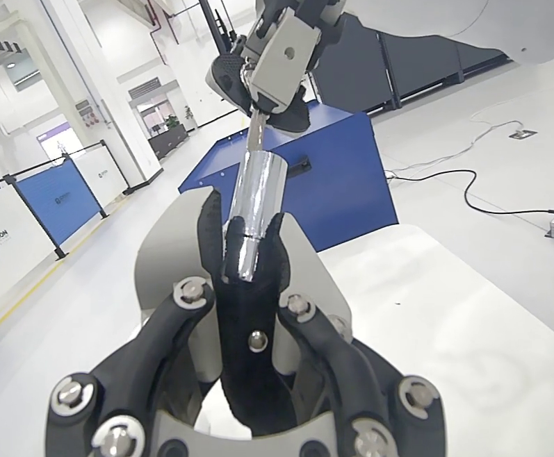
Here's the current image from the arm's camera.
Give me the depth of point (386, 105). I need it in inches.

That's 162.1 inches.

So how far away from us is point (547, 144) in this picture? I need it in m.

About 1.972 metres.

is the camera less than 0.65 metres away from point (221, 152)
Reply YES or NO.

NO

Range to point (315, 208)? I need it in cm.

Maybe 69.4 centimetres.

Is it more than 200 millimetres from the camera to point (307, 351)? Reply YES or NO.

NO

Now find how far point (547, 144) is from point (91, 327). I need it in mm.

Around 3028 millimetres.

